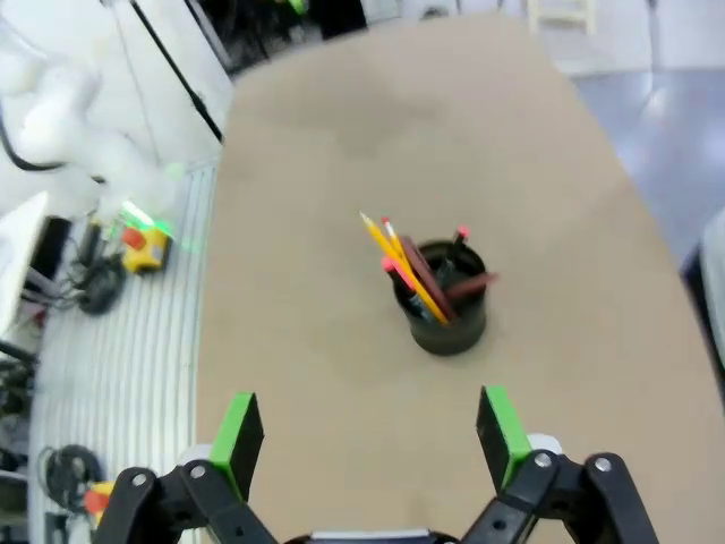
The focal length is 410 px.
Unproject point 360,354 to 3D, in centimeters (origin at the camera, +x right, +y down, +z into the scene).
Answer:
(-0.2, 7.8, 44.5)

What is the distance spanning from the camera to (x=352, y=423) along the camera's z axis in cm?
41.2

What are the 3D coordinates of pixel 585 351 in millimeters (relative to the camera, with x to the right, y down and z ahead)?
(229, 72, 379)

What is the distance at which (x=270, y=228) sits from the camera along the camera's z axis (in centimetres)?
56.4

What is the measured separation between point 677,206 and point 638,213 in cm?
137.3

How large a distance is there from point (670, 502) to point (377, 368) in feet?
1.145

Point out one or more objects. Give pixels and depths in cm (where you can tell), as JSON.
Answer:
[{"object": "pens", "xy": [419, 275], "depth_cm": 36.7}, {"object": "pen holder", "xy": [444, 313]}]

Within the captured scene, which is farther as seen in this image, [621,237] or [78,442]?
[78,442]

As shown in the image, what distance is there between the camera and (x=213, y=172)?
2.854 ft

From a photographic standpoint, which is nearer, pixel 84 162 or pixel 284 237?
pixel 284 237

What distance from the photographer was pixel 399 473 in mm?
377

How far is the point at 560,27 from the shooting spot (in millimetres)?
2028

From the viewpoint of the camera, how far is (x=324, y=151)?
23.94 inches

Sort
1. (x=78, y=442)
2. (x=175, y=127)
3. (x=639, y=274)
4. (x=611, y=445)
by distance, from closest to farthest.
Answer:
(x=611, y=445) → (x=639, y=274) → (x=78, y=442) → (x=175, y=127)

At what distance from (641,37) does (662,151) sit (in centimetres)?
107.9

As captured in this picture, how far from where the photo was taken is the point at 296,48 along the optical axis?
2503 mm

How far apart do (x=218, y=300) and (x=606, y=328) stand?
0.477 meters

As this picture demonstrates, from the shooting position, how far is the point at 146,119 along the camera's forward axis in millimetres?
1514
